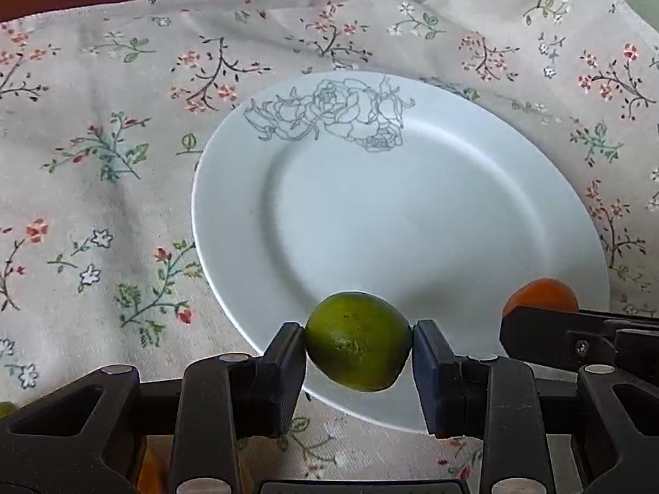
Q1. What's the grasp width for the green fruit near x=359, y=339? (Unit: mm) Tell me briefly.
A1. The width of the green fruit near x=359, y=339 is 29 millimeters.

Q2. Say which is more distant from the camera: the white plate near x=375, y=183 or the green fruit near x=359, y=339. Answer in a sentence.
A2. Depth comparison of the white plate near x=375, y=183 and the green fruit near x=359, y=339: the farther is the white plate.

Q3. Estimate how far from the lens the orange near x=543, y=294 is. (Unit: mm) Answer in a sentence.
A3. In this image, the depth of the orange near x=543, y=294 is roughly 187 millimeters.

